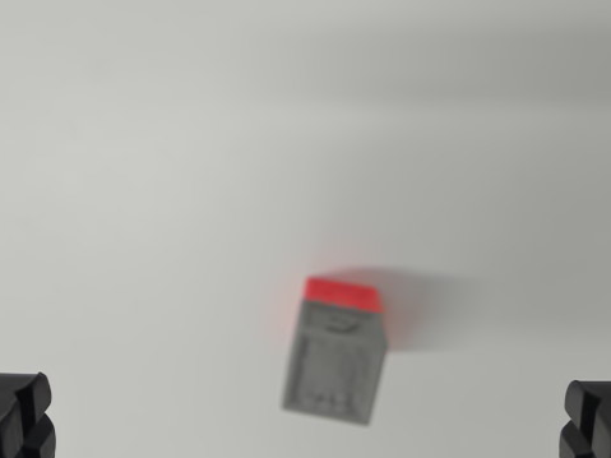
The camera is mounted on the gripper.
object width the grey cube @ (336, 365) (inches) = 2
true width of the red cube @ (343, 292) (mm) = 53
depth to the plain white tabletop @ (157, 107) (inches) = 18
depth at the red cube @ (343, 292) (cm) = 46
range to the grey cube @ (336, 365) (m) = 0.38
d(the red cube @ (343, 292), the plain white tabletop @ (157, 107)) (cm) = 19
